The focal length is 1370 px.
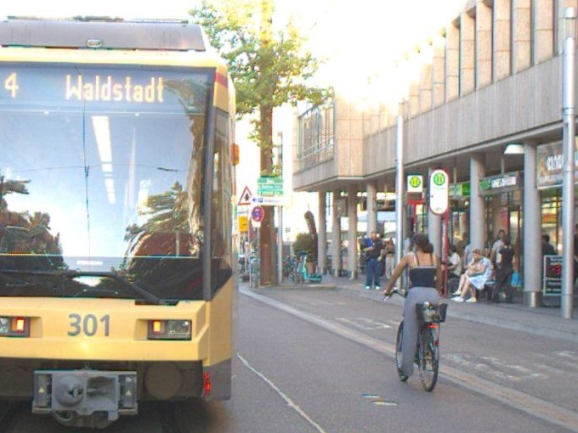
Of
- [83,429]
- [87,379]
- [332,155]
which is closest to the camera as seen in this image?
[87,379]

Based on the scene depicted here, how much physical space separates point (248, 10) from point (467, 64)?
1317 centimetres

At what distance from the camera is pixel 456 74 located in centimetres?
3989

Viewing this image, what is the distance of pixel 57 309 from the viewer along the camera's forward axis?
9.86m

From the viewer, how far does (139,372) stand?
1055 centimetres

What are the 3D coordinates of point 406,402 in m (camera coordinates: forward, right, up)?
(14.26, 1.20, -1.84)

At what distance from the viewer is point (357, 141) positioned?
2110 inches

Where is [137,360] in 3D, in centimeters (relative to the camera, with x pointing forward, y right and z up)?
(979, -109, -99)

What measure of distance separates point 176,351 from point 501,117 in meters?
25.3

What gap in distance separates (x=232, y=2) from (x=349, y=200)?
12358 millimetres

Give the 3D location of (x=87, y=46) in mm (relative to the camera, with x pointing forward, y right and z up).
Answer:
(11012, -1622, 1314)

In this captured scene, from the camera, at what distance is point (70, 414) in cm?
956

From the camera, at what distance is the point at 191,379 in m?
11.1

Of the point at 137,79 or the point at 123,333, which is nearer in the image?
the point at 123,333

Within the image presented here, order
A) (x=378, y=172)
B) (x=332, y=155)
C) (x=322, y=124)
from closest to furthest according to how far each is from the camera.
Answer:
(x=378, y=172), (x=332, y=155), (x=322, y=124)

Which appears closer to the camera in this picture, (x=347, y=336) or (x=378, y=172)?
(x=347, y=336)

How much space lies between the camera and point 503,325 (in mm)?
26953

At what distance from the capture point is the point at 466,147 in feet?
124

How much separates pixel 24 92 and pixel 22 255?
209 cm

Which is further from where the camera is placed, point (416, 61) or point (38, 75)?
point (416, 61)

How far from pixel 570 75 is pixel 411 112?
55.5ft

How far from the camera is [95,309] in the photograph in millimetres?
9868

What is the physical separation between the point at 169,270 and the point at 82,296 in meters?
0.68
